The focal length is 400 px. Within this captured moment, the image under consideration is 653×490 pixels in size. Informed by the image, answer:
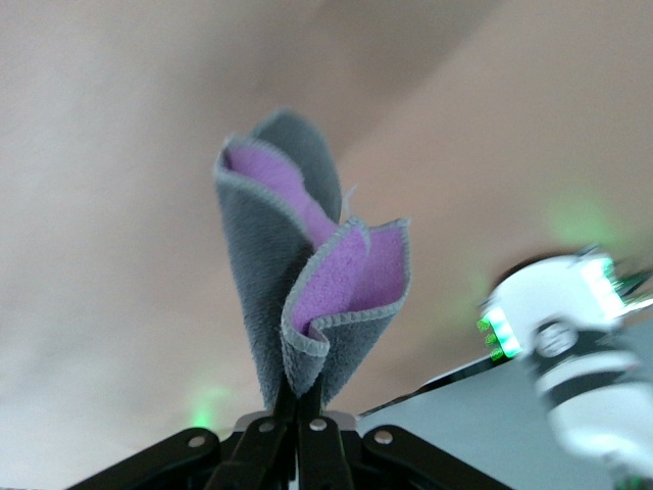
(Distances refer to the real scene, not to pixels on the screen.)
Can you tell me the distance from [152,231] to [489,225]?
0.420 metres

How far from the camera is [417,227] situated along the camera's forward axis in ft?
1.633

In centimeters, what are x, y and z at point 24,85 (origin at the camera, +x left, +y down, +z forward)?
(26.4, -14.0, 33.9)

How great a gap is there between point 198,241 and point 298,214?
0.366m

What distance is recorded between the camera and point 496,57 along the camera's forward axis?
1.141 feet

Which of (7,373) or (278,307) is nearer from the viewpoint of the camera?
(278,307)

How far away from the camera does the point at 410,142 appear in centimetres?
40.7

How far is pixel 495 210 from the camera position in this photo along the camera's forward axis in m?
0.488

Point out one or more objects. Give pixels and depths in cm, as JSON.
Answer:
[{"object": "towel", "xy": [306, 296], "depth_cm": 14.0}]

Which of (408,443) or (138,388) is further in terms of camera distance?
(138,388)

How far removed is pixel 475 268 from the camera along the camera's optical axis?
22.44 inches

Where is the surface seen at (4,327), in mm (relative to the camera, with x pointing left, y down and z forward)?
(500, 124, 602)

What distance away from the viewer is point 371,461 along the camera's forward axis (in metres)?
0.106

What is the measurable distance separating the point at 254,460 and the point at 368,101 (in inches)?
13.35

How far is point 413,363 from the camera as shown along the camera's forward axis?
800 millimetres

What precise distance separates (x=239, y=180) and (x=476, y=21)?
27.8 cm

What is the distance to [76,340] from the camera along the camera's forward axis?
640 mm

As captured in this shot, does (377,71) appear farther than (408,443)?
Yes
